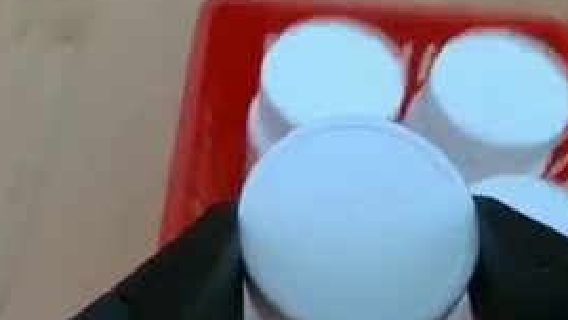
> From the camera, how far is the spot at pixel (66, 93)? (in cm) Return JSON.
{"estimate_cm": 24.5}
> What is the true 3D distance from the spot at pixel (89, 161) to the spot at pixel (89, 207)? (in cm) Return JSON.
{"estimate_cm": 1.8}
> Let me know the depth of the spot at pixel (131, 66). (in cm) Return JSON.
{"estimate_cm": 25.3}
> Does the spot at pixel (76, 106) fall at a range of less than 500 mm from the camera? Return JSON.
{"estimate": true}
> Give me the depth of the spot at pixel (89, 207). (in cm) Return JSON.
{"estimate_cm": 22.4}
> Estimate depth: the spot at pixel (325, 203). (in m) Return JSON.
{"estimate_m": 0.097}
